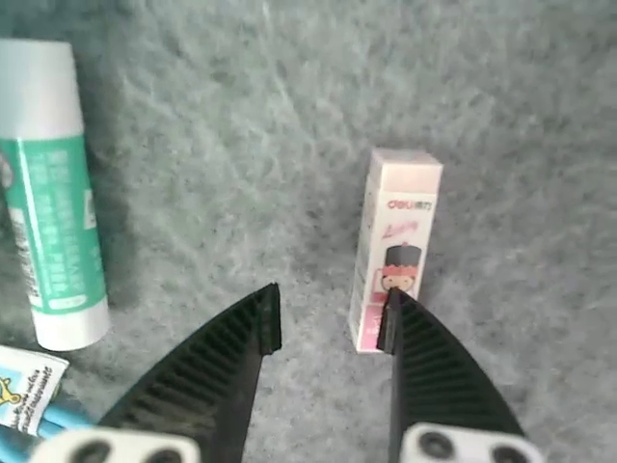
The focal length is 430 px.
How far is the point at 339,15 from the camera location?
0.111m

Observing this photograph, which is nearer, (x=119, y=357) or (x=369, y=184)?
(x=369, y=184)

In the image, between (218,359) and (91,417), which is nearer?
(218,359)

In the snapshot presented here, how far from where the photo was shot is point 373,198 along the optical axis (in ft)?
0.385

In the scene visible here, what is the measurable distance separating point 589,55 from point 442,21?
40 millimetres

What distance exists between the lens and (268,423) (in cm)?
15.8

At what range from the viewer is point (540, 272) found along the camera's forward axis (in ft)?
0.450

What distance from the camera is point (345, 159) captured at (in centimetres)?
12.4

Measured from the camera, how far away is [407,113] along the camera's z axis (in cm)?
12.0

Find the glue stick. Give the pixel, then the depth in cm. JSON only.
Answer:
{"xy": [53, 192], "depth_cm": 11.0}

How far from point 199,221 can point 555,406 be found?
140 millimetres

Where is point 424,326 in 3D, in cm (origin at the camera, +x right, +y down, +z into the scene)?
(2.7, 2.4, 11.0)

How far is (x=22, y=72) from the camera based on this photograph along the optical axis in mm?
99

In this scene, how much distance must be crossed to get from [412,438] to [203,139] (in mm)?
91

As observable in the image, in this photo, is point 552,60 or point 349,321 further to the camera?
point 349,321

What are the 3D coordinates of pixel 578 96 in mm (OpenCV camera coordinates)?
(71, -37, 118)

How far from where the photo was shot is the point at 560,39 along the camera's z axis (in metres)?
0.113

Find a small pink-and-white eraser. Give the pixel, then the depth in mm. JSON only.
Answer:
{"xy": [397, 241], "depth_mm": 118}
